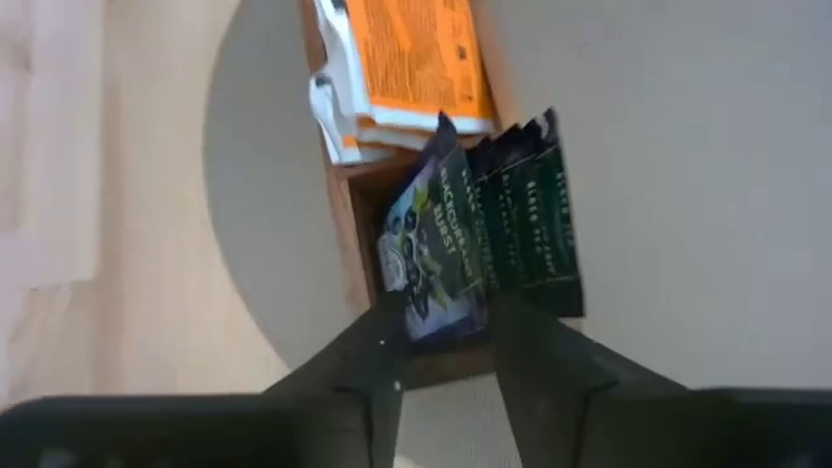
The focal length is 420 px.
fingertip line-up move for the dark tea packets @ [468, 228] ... 0.2 inches to the right, 0.6 inches up
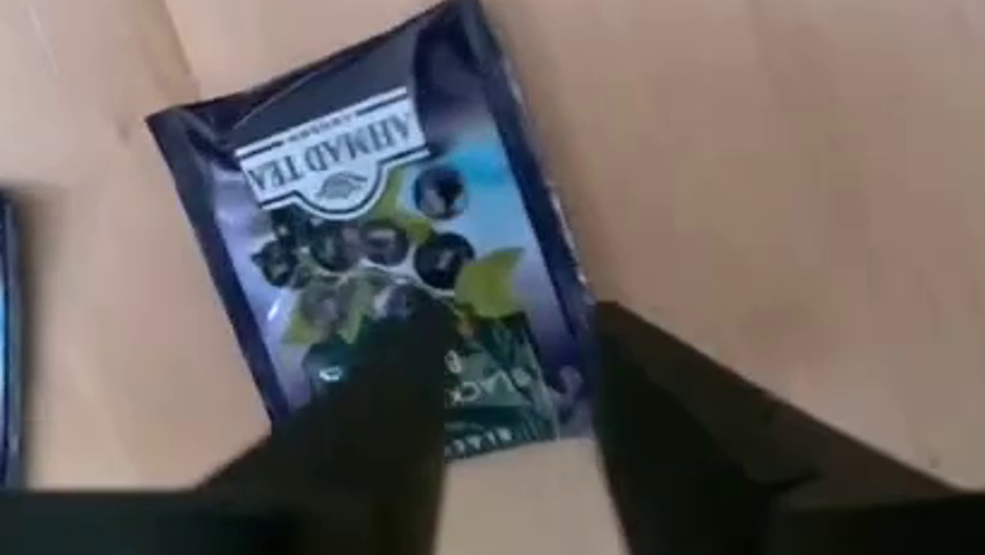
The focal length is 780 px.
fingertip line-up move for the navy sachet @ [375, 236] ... 0.9 inches to the left, 0.2 inches up
